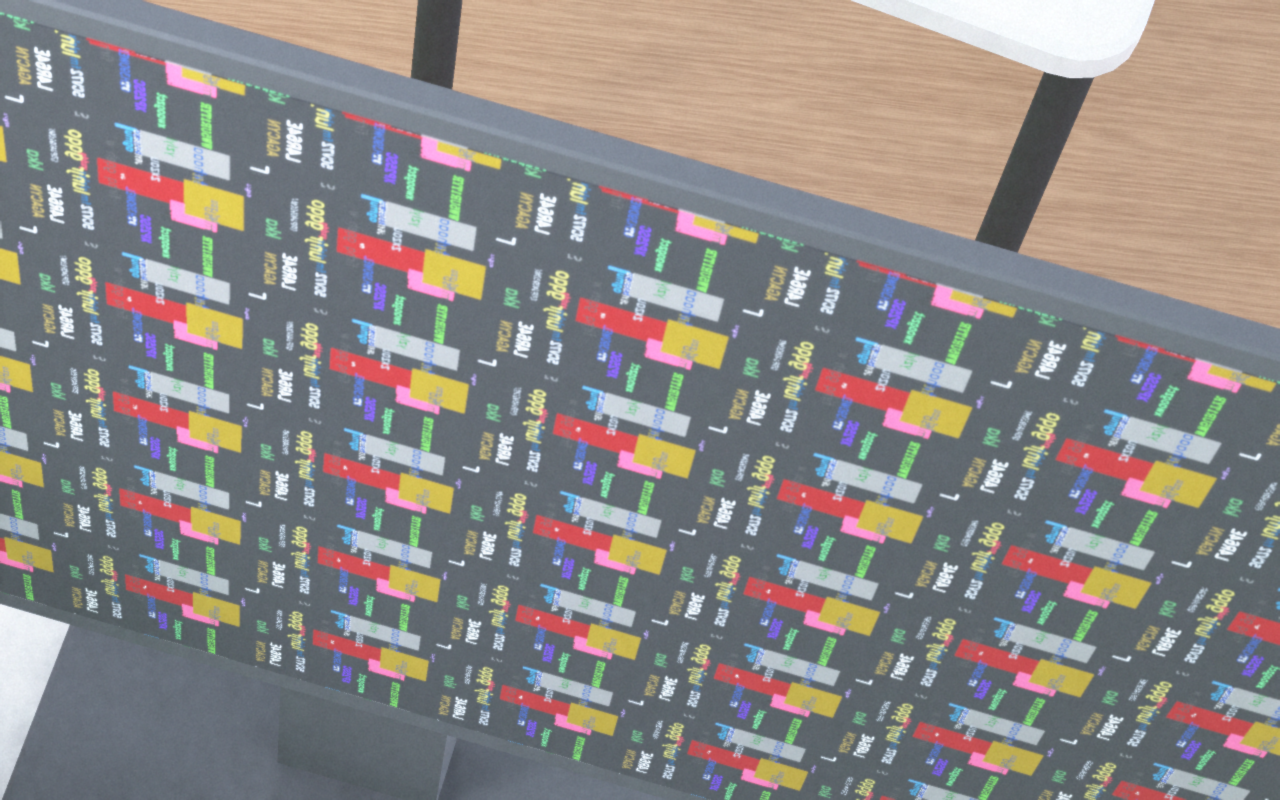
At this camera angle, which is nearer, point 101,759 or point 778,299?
point 778,299

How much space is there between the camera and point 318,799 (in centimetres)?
105.7

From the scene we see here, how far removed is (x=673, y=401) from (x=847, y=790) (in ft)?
0.704

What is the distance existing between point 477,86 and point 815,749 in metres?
1.406

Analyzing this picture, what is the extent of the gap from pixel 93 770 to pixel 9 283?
0.989 ft

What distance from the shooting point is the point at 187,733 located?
1062 millimetres

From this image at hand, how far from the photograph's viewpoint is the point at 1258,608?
77.0cm

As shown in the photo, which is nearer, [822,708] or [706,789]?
[822,708]

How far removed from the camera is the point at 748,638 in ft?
2.819

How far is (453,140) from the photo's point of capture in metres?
0.684

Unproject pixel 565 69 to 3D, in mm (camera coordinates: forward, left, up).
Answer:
(2285, 54, 238)

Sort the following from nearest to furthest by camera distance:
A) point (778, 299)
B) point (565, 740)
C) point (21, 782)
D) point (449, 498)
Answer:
1. point (778, 299)
2. point (449, 498)
3. point (565, 740)
4. point (21, 782)

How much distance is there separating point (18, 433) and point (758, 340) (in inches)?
9.69

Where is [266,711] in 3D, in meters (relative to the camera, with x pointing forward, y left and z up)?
(1.069, 0.126, -0.105)

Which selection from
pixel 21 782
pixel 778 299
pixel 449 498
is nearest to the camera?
pixel 778 299

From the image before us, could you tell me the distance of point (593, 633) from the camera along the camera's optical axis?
88.3cm

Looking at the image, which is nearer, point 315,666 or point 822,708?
point 822,708

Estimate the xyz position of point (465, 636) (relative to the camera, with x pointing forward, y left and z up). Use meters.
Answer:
(0.907, 0.050, -0.068)

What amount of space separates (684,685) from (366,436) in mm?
137

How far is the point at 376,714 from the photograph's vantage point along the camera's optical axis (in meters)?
1.002

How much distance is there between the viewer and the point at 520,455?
802 mm

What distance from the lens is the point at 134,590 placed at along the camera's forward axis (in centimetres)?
94.1

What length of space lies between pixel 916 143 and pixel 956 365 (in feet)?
5.238
